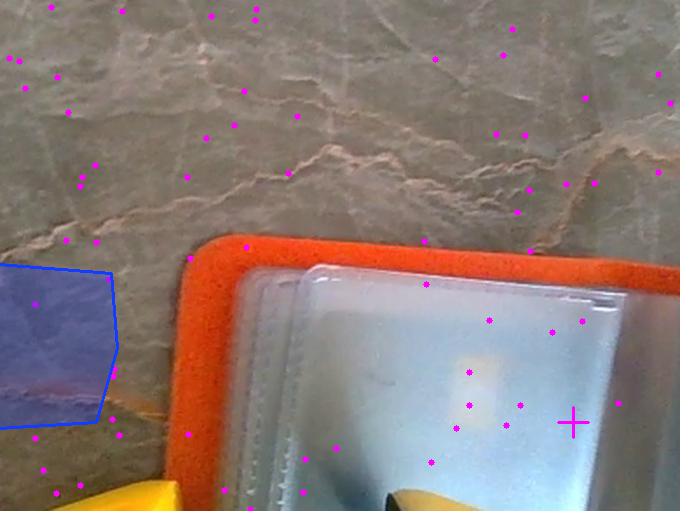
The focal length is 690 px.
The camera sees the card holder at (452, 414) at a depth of 0.104 m.
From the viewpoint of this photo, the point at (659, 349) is 0.122 m away.
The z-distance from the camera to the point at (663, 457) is 0.123 m.
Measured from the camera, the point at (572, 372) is 0.114 m away.
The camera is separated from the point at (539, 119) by 0.118 m.
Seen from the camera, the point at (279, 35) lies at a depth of 0.094 m.
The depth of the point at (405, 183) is 0.106 m.
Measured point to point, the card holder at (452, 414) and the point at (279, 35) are 0.060 m apart.
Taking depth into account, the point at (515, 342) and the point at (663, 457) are 0.040 m apart.
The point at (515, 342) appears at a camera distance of 0.107 m.
